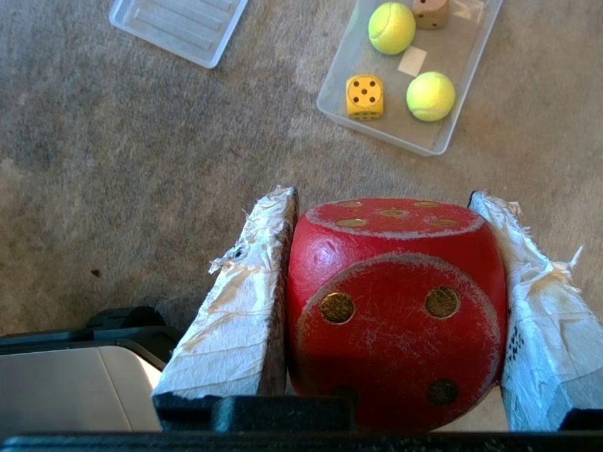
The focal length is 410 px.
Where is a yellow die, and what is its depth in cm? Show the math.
Position in the image: (363, 85)
Opposite edges: (346, 97), (383, 97)
Apparent span = 383 − 346 = 37 px
Physical span ≈ 5.1 cm
Depth = focal length × physical span ÷ apparent span = 410 × 5.1 ÷ 37 = 56.5 cm
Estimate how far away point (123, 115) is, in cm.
63.0
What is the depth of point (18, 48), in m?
0.641
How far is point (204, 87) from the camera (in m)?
0.624
